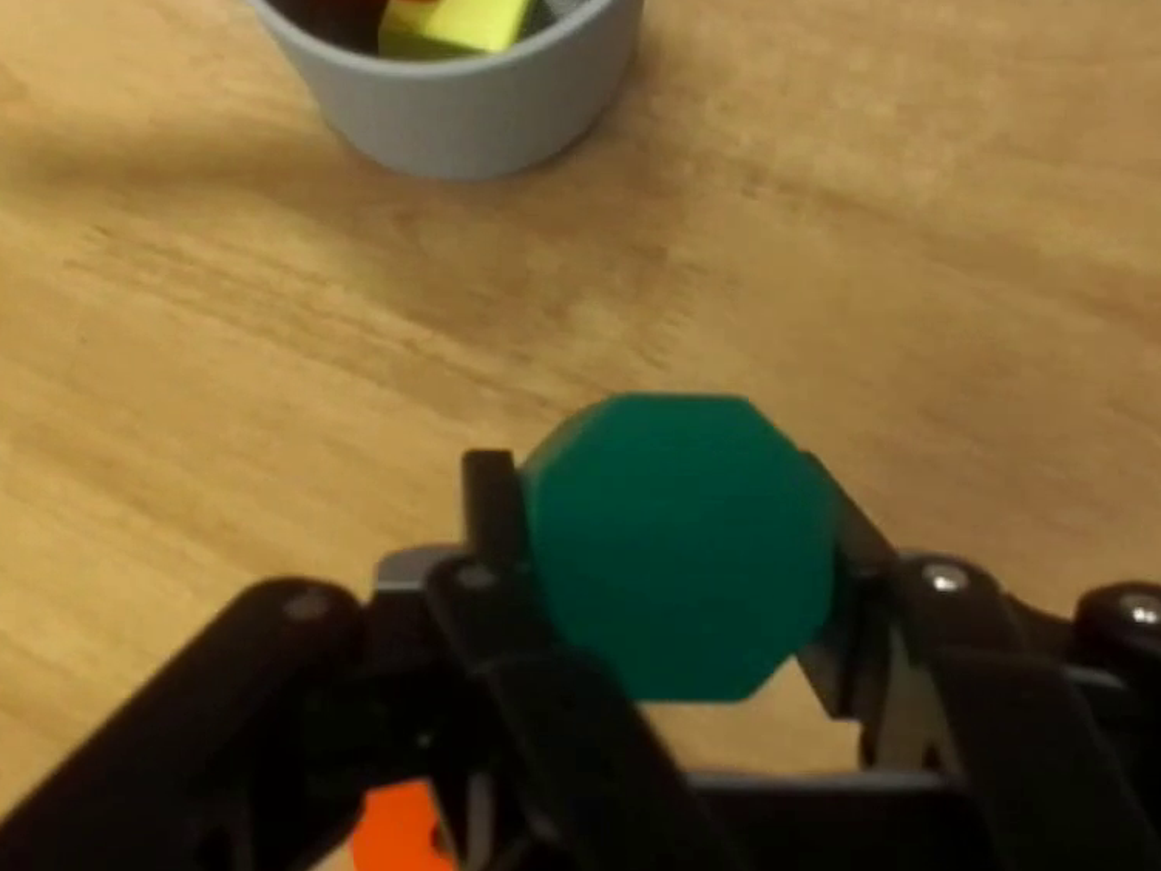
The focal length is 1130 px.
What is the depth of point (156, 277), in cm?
26.0
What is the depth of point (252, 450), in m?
0.245
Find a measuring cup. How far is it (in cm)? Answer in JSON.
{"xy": [459, 121], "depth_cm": 21.4}
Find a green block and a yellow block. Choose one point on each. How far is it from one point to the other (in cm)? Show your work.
Green block: pixel (678, 502), depth ~ 14.0 cm
Yellow block: pixel (465, 23), depth ~ 23.0 cm
Difference across the image ~ 9.2 cm
Depth difference = 23.0 - 14.0 = 9.0 cm
Total distance = sqrt(difference across the image**2 + depth difference**2) = sqrt(9.2**2 + 9.0**2) = 12.9 cm
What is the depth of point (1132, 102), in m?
0.239
